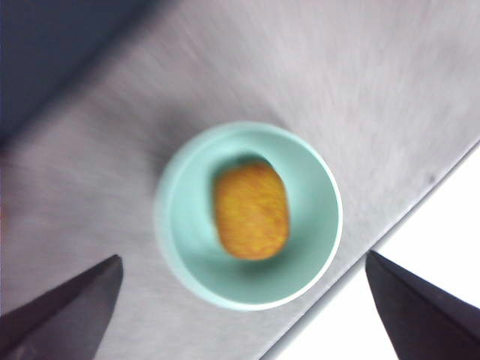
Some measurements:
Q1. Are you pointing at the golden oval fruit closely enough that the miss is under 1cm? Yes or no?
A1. no

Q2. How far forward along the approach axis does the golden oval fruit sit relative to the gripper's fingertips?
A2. roughly 10.3cm

